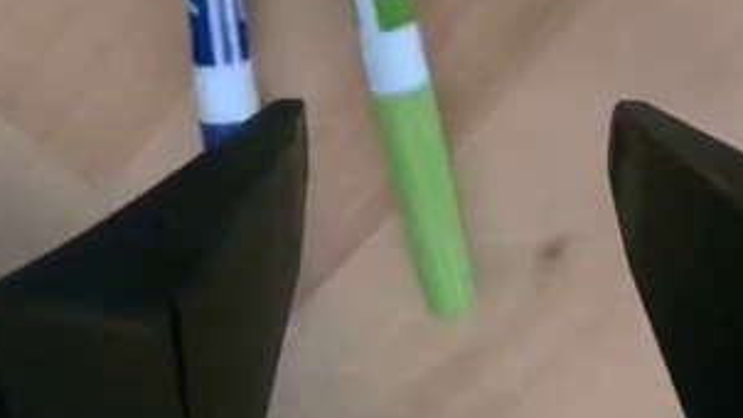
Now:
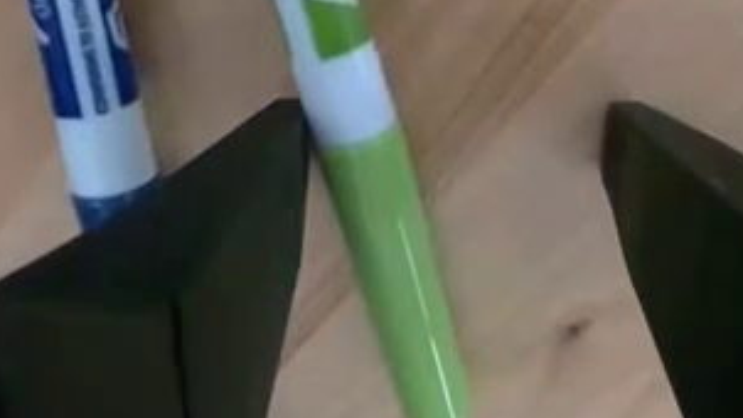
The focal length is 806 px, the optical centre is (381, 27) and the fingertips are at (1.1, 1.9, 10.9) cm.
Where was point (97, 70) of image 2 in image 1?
[227, 33]
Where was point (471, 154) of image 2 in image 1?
[485, 106]
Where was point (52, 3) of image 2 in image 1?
out of view
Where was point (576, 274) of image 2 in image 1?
[559, 208]
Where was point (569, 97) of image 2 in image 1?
[556, 69]
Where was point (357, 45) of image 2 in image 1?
[406, 23]
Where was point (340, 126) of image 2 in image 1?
[389, 79]
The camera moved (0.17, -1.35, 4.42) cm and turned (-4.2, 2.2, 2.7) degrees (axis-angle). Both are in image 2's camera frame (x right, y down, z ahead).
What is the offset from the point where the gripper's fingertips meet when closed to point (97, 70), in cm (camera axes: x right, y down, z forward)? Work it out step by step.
In image 1: (227, 33)
Lens distortion: small
Corrected for the turn = (227, 33) rotated by (4.2, -2.2, -2.7) degrees = (193, -18)
Parallax in x = 193 - 97 = 96 px
Pixels from centre = 193 - 381 = -188 px
Depth = (focal length · move right - pixels from centre · move ahead) / parallax = (806 · 0.17 - (-188) · 4.42) / 96 = (137.02 - (-830.96)) / 96 = 967.98 / 96 = 10.1 cm
Right of the camera = (x - centre x) · depth / focal length = (97 - 381) · 10.1 / 806 = -3.6 cm
Down from the camera = (y - centre y) · depth / focal length = (70 - 27) · 10.1 / 806 = 0.5 cm
From the fingertips = (right, down, depth) - fingertips = (-3.6, 0.5, 10.1) - (1.1, 1.9, 10.9) = (-4.7, -1.4, -0.8) cm
Between the fingers? maybe
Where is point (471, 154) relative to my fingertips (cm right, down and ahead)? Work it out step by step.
In image 1: (485, 106)
Lens distortion: small
Corrected for the turn = (485, 106) rotated by (4.2, -2.2, -2.7) degrees = (455, 42)
Parallax in y = 42 - 154 = -112 px
Pixels from centre = 42 - 27 = 15 px
Depth = (focal length · move down - pixels from centre · move ahead) / parallax = (806 · (-1.35) - 15 · 4.42) / (-112) = (-1088.1 - 66.3) / (-112) = -1154.4 / (-112) = 10.3 cm
Right of the camera = (x - centre x) · depth / focal length = (471 - 381) · 10.3 / 806 = 1.2 cm
Down from the camera = (y - centre y) · depth / focal length = (154 - 27) · 10.3 / 806 = 1.6 cm
From the fingertips = (right, down, depth) - fingertips = (1.2, 1.6, 10.3) - (1.1, 1.9, 10.9) = (0.1, -0.3, -0.6) cm
Between the fingers? yes
